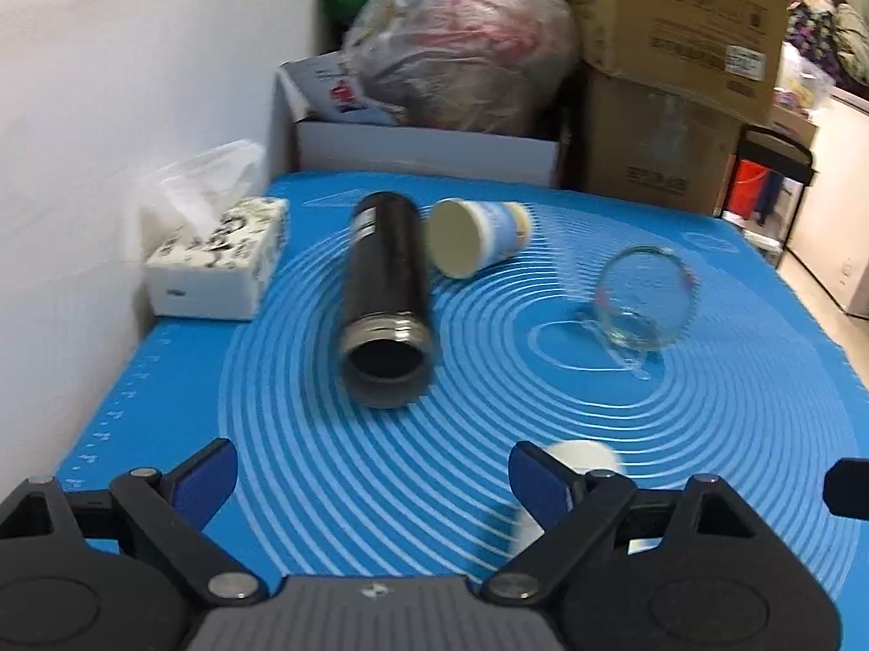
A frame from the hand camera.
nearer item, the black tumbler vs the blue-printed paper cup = The black tumbler.
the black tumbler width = 5.4 cm.
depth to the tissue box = 34.4 cm.
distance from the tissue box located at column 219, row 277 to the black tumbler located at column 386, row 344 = 15.2 cm.
